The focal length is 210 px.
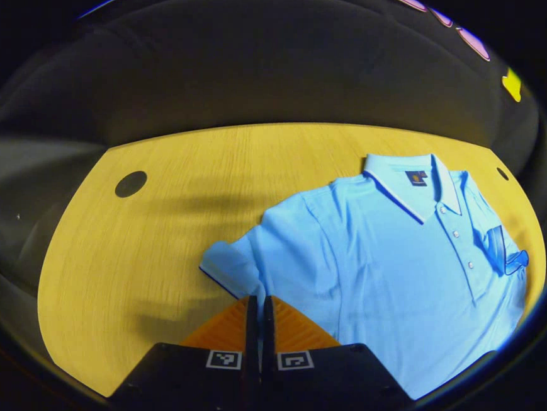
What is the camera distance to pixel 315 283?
0.154m

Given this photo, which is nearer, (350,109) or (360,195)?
(360,195)

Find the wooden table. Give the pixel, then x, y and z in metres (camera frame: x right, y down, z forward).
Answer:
(143, 261), at (-0.133, 0.066, 0.170)

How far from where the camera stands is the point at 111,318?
12.3 cm

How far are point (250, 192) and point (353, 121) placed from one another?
9.81 inches

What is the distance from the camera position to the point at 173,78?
192 mm

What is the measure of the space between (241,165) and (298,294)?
18.9cm

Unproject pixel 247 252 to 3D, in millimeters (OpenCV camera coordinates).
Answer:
(-23, 48, 174)

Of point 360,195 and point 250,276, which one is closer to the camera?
point 250,276

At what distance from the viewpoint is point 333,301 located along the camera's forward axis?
5.72 inches

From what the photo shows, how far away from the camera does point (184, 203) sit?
0.219 m

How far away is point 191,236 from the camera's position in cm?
19.0

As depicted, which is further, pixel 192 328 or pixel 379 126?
pixel 379 126

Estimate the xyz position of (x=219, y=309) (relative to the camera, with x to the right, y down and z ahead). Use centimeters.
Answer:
(-4.5, 10.0, 14.5)

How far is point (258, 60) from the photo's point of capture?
188mm

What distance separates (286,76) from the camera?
0.712ft

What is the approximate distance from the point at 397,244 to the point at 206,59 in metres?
0.322

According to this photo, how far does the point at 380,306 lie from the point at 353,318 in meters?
0.029

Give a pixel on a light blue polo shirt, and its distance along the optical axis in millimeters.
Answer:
(394, 267), 160 millimeters
